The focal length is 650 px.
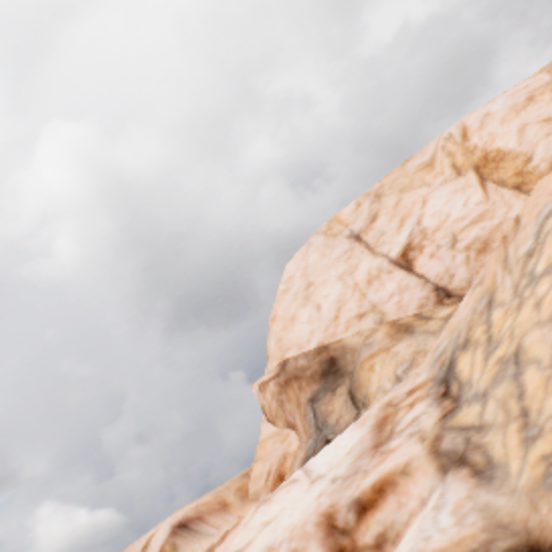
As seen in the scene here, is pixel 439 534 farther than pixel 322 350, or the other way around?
pixel 322 350

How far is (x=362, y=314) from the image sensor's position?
36.9 metres

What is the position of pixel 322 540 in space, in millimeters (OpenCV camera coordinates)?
(879, 5180, 13076)

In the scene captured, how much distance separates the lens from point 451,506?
11540 millimetres

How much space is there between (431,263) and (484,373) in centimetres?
2232

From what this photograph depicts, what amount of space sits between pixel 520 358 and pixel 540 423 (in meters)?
1.38

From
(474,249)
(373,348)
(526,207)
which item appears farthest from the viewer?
(474,249)

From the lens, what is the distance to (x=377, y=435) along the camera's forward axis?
14.8 meters

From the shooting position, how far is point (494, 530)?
10.9 m

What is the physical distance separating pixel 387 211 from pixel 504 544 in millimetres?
30713

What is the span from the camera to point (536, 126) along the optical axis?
3065 cm

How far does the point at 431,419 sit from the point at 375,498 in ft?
7.07

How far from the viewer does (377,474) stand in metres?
13.4

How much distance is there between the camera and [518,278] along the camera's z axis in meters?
13.8

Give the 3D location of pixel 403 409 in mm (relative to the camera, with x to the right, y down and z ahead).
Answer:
(2870, 3014, 15173)

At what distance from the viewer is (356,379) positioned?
3055 cm

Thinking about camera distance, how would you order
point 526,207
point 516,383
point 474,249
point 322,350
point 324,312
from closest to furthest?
1. point 516,383
2. point 526,207
3. point 474,249
4. point 322,350
5. point 324,312

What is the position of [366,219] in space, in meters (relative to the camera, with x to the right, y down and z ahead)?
(5.62, -3.63, 40.92)

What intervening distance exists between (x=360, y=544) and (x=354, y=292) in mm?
25631

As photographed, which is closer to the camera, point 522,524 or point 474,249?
point 522,524

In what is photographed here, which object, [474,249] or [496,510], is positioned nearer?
[496,510]

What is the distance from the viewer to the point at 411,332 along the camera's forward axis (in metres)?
29.5

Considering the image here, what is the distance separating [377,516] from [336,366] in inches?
832
